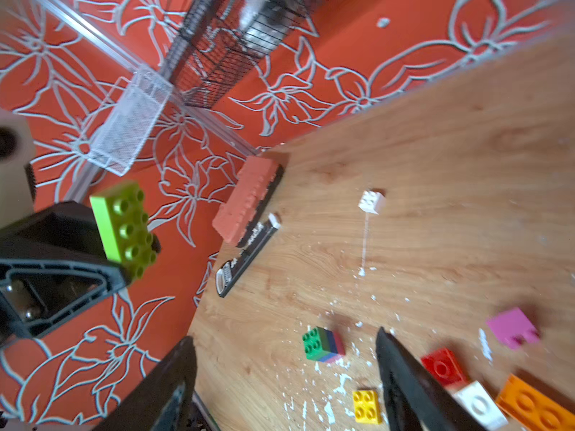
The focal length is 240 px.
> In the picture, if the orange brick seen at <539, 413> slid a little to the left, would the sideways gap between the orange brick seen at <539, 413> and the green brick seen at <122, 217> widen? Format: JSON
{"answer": "no"}
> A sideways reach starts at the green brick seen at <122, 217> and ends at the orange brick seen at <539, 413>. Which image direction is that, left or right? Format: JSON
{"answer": "right"}
